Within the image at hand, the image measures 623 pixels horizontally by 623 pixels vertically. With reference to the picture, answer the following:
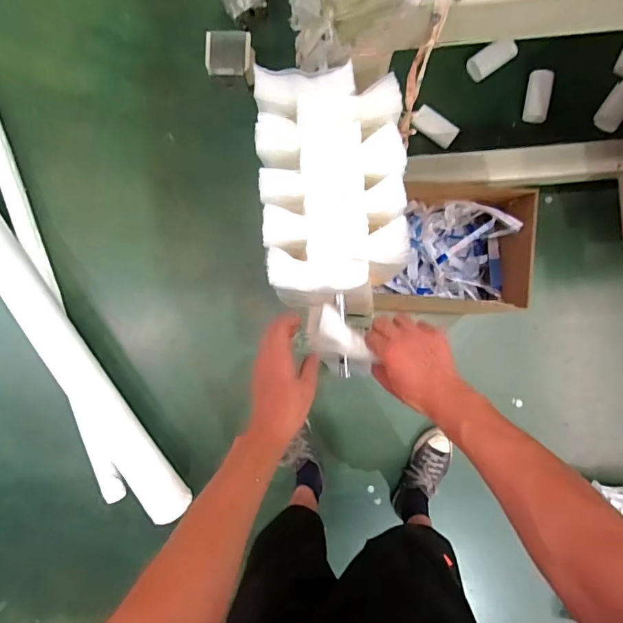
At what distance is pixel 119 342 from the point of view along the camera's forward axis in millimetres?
1334

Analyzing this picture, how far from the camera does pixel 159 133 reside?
1.367m

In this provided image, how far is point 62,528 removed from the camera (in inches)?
55.55

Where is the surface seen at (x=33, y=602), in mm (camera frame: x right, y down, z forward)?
(-859, 899, 1391)

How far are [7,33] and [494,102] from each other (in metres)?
1.475

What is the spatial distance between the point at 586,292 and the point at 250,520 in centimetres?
132.3

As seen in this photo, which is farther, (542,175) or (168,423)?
(168,423)

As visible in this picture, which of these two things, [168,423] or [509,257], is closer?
[509,257]

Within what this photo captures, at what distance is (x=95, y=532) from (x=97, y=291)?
0.764 meters

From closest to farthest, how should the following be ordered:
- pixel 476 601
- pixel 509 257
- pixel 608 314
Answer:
pixel 509 257
pixel 476 601
pixel 608 314

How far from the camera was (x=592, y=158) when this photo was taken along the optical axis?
119.3cm

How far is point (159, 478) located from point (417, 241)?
0.946 m

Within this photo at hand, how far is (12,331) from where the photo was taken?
1468 millimetres

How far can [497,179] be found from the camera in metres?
1.142

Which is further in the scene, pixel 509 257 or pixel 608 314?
pixel 608 314

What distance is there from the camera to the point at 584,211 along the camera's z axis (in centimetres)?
144.5

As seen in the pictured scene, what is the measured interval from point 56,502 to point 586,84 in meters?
2.043

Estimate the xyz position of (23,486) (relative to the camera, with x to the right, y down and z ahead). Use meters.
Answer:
(-0.900, 0.547, 1.408)

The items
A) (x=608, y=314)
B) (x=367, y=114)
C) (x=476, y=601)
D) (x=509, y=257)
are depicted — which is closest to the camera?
(x=367, y=114)

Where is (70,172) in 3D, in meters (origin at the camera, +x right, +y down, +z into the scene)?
(-0.714, -0.413, 1.335)

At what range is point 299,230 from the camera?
55.6 centimetres

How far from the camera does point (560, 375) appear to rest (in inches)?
56.48

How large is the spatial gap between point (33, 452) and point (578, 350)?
1765mm
